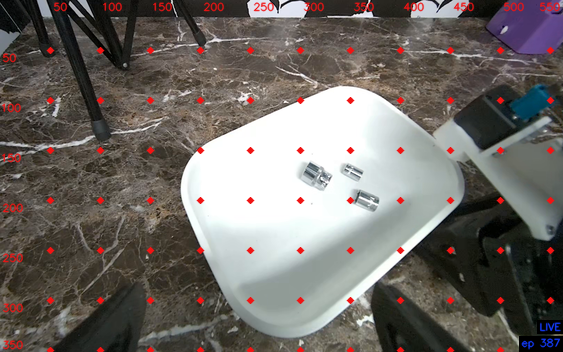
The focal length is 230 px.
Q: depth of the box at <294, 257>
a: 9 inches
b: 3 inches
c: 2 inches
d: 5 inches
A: a: 9 inches
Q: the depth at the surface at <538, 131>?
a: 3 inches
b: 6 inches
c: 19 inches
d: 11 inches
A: b: 6 inches
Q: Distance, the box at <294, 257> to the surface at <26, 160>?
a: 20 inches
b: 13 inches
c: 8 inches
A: b: 13 inches
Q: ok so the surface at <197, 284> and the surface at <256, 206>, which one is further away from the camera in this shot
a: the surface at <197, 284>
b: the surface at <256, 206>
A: b: the surface at <256, 206>
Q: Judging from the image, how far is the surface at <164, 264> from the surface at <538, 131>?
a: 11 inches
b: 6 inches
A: a: 11 inches
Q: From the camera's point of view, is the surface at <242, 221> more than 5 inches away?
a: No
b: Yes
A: b: Yes
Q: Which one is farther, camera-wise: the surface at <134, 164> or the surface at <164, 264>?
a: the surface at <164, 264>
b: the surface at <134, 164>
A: b: the surface at <134, 164>
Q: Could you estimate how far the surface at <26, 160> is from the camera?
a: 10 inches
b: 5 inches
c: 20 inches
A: a: 10 inches
